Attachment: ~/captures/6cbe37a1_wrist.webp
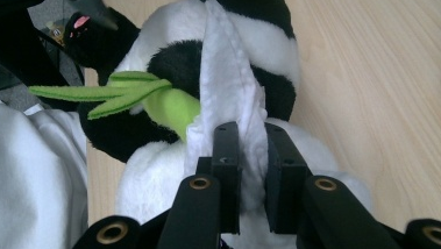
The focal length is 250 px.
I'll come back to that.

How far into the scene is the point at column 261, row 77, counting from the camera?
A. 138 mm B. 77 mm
A. 138 mm

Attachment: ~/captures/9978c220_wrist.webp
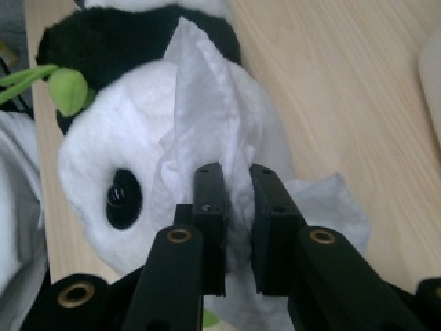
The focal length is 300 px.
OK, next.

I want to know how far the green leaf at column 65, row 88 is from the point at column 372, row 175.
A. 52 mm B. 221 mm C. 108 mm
B. 221 mm

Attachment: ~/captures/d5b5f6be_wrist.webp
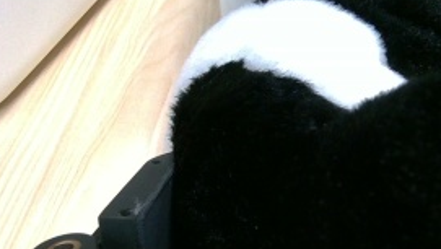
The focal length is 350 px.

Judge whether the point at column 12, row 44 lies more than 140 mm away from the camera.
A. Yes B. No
A. Yes

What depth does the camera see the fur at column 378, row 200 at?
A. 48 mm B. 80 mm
A. 48 mm

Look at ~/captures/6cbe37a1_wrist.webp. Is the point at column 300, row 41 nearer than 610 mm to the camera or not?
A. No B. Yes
B. Yes

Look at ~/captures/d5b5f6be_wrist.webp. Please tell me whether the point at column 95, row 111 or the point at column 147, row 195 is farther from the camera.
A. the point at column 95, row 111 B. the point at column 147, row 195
A. the point at column 95, row 111

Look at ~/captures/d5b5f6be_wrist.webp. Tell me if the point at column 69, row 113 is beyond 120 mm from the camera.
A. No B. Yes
B. Yes

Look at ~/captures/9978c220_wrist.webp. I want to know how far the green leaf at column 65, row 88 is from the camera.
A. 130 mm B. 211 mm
A. 130 mm

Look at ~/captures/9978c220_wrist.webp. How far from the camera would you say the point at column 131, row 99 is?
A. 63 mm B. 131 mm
B. 131 mm

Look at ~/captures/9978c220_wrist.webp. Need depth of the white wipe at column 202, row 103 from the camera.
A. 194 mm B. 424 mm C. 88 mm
C. 88 mm

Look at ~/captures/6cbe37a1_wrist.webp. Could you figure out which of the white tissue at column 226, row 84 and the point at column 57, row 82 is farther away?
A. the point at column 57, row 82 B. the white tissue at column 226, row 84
A. the point at column 57, row 82

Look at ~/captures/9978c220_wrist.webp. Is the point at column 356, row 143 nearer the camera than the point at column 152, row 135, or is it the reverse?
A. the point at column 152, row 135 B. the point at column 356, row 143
A. the point at column 152, row 135

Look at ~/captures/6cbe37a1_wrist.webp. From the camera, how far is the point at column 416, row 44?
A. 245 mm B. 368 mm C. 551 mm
A. 245 mm

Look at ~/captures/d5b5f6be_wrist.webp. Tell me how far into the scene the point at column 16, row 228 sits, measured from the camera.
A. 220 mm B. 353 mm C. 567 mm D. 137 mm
A. 220 mm

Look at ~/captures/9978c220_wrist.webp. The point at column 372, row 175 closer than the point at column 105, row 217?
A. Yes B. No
B. No

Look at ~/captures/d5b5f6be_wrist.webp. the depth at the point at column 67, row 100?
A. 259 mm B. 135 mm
A. 259 mm

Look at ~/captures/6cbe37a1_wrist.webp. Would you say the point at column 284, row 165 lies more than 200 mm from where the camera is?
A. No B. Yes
A. No

